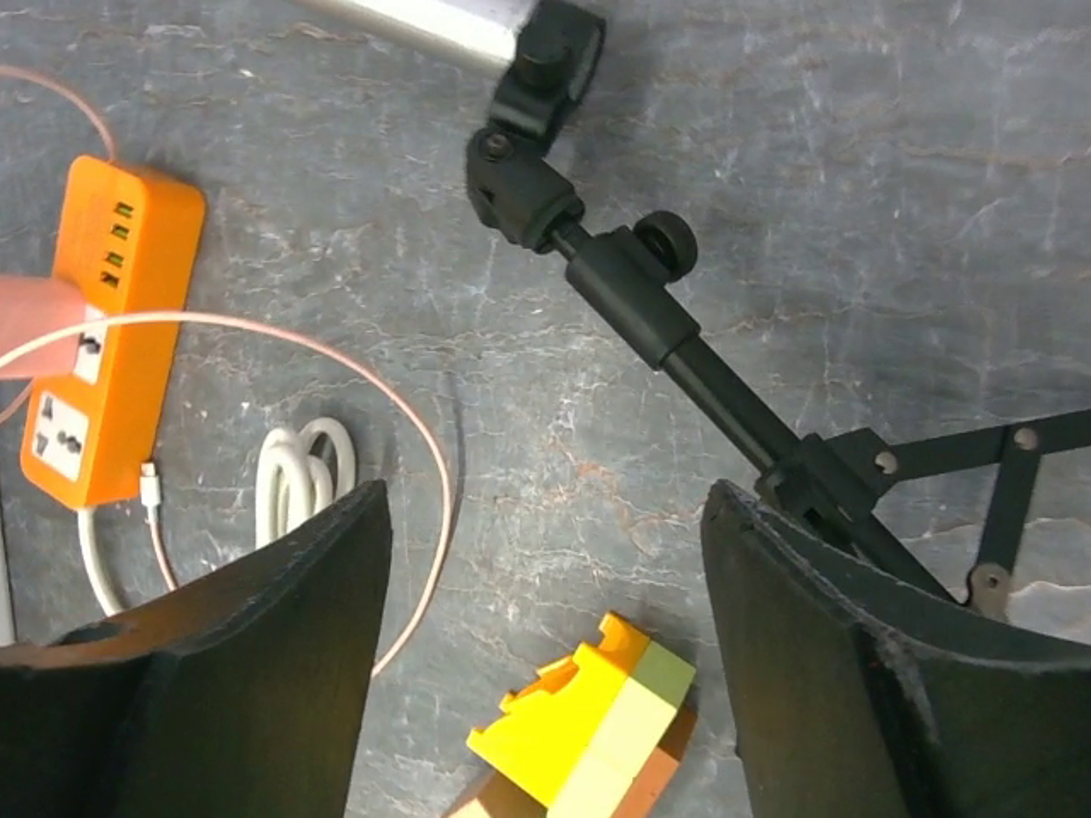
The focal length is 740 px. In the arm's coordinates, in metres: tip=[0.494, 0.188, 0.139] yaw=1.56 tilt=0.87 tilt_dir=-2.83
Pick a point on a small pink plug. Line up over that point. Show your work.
Small pink plug: pixel (7, 307)
Spot straight below the gripper: (670, 434)
Offset right in the picture ≈ -0.258 m
Offset up in the picture ≈ 0.047 m
Picture right, in the arm's axes = (cos(yaw), sin(yaw)) = (cos(1.56), sin(1.56)) = (0.011, 1.000)
Picture up, in the arm's axes = (-sin(yaw), cos(yaw)) = (-1.000, 0.011)
Move = offset right * picture right + offset up * picture up = -0.258 * (0.011, 1.000) + 0.047 * (-1.000, 0.011) = (-0.050, -0.257) m
Goal = tip + move = (0.494, 0.188) + (-0.050, -0.257) = (0.444, -0.069) m
Distance to move = sqrt((-0.050)^2 + (-0.257)^2) = 0.262 m
Already lined up (within 0.02 m)? 0.262 >= 0.02, so no
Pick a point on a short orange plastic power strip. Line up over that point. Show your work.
Short orange plastic power strip: pixel (133, 213)
Spot straight below the gripper: (670, 434)
Offset right in the picture ≈ -0.223 m
Offset up in the picture ≈ 0.088 m
Picture right, in the arm's axes = (cos(yaw), sin(yaw)) = (cos(1.56), sin(1.56)) = (0.011, 1.000)
Picture up, in the arm's axes = (-sin(yaw), cos(yaw)) = (-1.000, 0.011)
Move = offset right * picture right + offset up * picture up = -0.223 * (0.011, 1.000) + 0.088 * (-1.000, 0.011) = (-0.090, -0.222) m
Goal = tip + move = (0.494, 0.188) + (-0.090, -0.222) = (0.404, -0.034) m
Distance to move = sqrt((-0.090)^2 + (-0.222)^2) = 0.240 m
Already lined up (within 0.02 m)? 0.240 >= 0.02, so no
